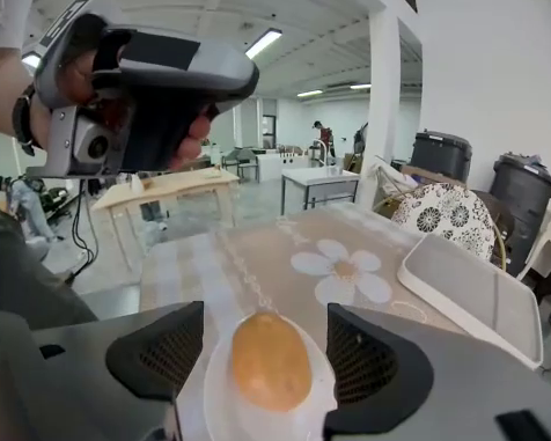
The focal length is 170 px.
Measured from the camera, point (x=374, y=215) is 50.5cm away.
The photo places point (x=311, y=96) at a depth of 484.8cm.
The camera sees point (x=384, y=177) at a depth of 116.9cm.
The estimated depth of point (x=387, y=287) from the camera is 26.1cm.
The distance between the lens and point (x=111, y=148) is 10.3cm.
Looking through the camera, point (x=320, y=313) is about 22.4cm away.
